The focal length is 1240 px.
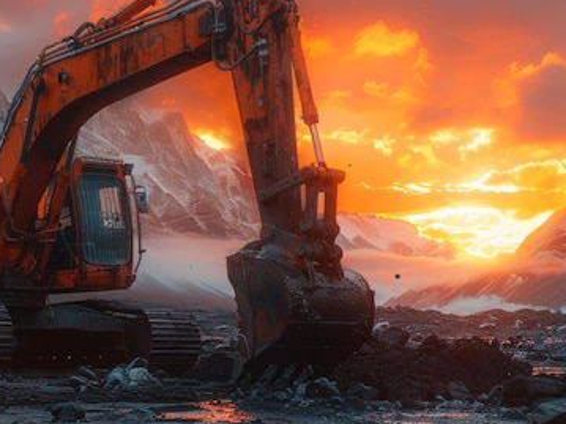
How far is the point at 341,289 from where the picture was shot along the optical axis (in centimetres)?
1335

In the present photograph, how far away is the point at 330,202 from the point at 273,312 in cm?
131

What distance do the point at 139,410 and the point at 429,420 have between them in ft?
10.1

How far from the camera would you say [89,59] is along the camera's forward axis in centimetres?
1697

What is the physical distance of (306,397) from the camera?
1368cm

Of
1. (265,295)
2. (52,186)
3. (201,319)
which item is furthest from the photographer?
(201,319)

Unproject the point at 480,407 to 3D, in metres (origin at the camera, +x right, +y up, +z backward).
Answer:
(2.26, -2.25, -14.43)

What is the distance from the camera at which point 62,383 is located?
55.9 feet

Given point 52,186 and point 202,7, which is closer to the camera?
point 202,7

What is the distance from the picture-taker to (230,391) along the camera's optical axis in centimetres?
1478

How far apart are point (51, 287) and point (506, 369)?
7.17m

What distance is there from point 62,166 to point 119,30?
10.7 ft

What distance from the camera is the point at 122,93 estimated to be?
55.5 ft

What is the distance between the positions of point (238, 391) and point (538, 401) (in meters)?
3.35

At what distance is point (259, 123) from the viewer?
14170 millimetres

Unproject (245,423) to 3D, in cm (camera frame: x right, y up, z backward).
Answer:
(-36, -199, -1169)

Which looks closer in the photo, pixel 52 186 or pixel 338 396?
pixel 338 396

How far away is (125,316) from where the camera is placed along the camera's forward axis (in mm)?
19890

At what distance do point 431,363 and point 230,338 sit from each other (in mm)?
21278

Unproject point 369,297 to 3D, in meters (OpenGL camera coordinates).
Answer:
(0.95, -0.94, -13.77)

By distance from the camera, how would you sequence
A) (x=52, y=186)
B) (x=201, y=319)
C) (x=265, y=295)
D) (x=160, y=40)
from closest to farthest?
(x=265, y=295)
(x=160, y=40)
(x=52, y=186)
(x=201, y=319)

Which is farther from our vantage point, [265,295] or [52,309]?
[52,309]

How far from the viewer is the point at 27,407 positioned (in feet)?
44.5
